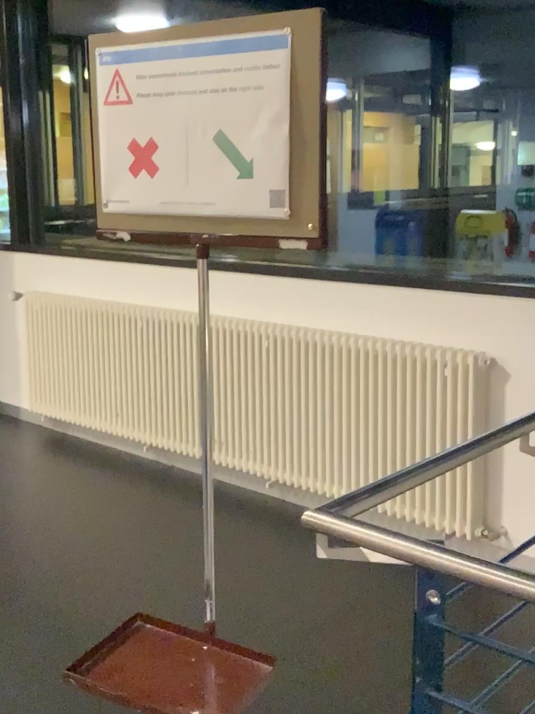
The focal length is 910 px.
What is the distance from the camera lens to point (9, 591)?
341 cm

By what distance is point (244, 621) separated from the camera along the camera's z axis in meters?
3.21

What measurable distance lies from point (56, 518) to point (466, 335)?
1.96m

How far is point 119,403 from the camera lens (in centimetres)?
496

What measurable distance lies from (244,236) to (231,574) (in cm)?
227

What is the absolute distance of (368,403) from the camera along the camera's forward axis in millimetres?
3916

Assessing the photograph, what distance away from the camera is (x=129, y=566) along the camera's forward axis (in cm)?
364

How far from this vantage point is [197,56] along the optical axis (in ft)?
5.01

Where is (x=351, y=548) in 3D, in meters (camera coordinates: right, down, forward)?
(0.14, 0.32, 1.55)

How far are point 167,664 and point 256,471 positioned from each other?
2690 mm

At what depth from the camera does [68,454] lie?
494 cm

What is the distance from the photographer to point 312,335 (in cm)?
404

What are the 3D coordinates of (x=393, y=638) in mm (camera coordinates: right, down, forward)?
(416, 929, 3100)

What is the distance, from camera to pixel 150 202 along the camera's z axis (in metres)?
1.64

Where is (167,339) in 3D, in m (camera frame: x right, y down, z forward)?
(-0.51, -0.09, 4.66)
